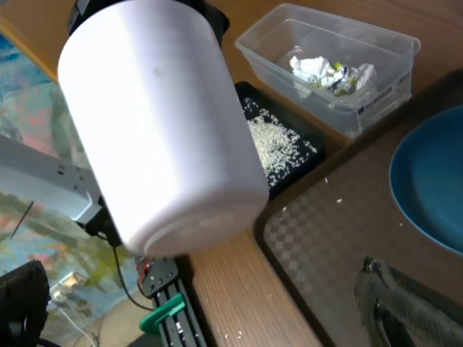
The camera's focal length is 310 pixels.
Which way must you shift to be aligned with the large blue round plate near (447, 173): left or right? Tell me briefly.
From what I can see, right.
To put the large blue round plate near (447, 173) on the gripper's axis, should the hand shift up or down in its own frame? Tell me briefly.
Go down.
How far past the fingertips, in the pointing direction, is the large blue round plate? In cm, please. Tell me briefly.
Something like 27.7 centimeters.
